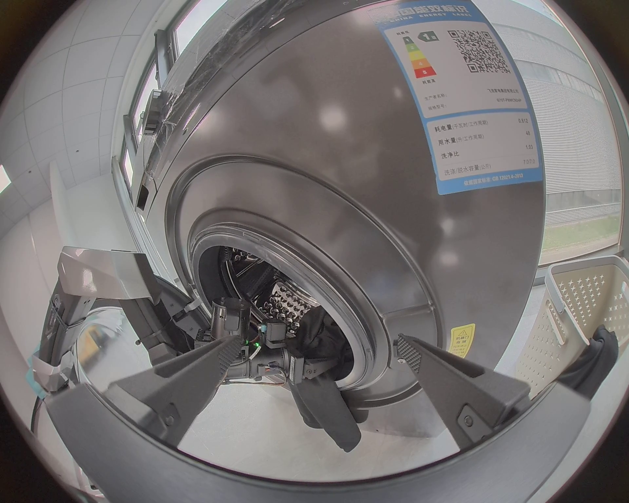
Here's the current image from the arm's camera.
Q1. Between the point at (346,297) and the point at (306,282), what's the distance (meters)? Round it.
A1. Close to 0.04 m.

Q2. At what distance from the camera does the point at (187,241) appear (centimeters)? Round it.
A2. It's about 23 cm away.

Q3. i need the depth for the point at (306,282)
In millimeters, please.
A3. It's roughly 143 mm from the lens.

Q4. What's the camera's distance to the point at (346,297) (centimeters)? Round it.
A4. 14 cm.

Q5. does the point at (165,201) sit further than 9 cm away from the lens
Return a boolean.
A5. True

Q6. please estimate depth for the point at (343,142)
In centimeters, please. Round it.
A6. It's about 8 cm away.

